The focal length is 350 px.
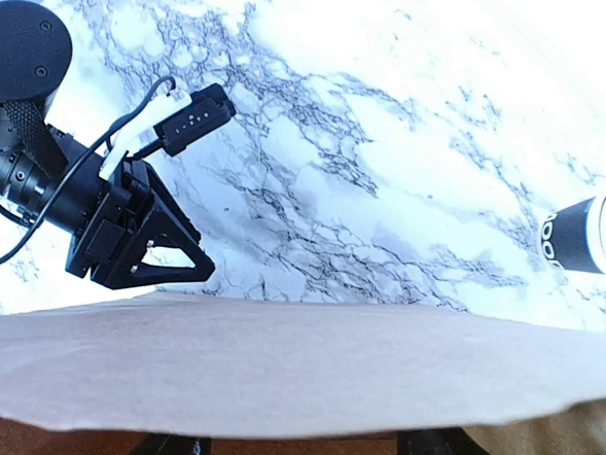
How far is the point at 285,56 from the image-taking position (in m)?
0.350

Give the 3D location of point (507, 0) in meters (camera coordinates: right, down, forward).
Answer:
(0.286, -0.314, 0.367)

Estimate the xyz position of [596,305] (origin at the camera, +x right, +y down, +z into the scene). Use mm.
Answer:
(371, 99, 336)

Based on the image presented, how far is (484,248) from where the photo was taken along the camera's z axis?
33.7 cm

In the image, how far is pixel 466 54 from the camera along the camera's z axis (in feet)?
1.186

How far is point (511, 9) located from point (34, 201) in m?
0.575

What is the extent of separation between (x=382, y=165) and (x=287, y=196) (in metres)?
0.098

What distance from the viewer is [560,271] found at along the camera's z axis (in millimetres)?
338

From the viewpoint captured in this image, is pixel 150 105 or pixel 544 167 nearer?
pixel 150 105

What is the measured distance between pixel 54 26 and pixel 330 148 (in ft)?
0.870

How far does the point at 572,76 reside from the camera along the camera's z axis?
372mm

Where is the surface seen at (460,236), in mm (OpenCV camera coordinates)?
(160, 9, 337)

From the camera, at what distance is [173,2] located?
1.165ft

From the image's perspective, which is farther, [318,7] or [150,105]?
[318,7]

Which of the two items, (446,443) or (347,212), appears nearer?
(446,443)

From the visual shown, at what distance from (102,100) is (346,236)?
0.306 m

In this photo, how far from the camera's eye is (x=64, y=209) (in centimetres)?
18.0

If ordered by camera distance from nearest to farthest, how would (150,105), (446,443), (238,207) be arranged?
(446,443) < (150,105) < (238,207)

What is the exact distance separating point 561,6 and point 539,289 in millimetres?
360

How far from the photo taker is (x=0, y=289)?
0.310m

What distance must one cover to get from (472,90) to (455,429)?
389mm

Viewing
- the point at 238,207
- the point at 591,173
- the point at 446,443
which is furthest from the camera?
the point at 591,173

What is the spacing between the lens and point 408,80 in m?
0.353
